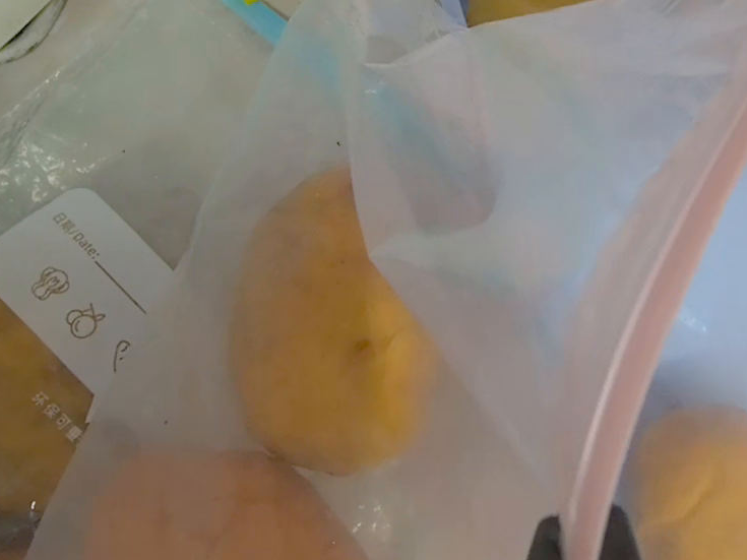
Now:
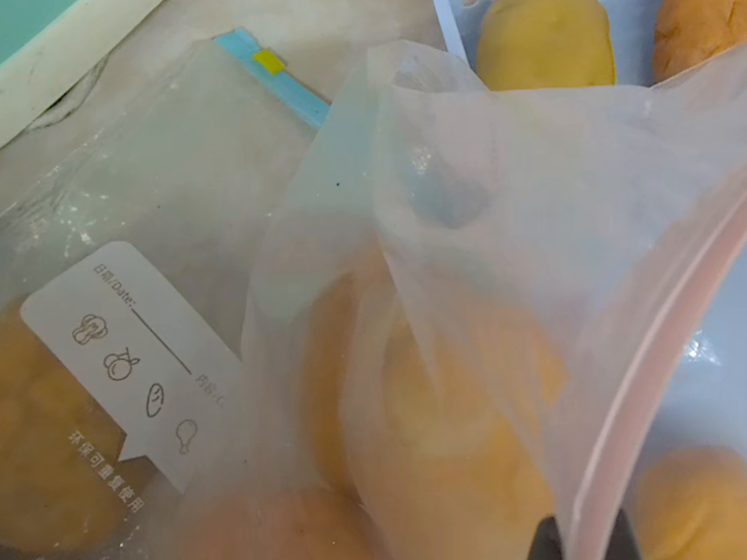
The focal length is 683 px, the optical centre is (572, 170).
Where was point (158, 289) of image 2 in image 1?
[124, 239]
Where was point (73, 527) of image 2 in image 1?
[42, 490]
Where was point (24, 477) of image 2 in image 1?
out of view
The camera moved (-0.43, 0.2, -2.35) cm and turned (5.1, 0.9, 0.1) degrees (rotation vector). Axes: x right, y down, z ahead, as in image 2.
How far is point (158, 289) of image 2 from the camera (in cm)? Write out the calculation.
Same point in image 1: (124, 239)
Lens distortion: small
Without the rotation = (124, 239) rotated by (-5.1, -0.9, -0.1) degrees = (103, 303)
Disparity in x = 103 - 158 = -55 px
Pixels from centre = 103 - 572 = -469 px
Depth = (focal length × move right - pixels from centre × move ahead) / disparity = (683 × (-0.43) - (-469) × (-2.35)) / (-55) = (-293.69 - 1102.15) / (-55) = -1395.84 / (-55) = 25.4 cm
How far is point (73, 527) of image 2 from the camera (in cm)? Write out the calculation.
Same point in image 1: (42, 490)
Lens distortion: small, but non-square pixels can throw off triangulation
Estimated depth ≈ 22.4 cm
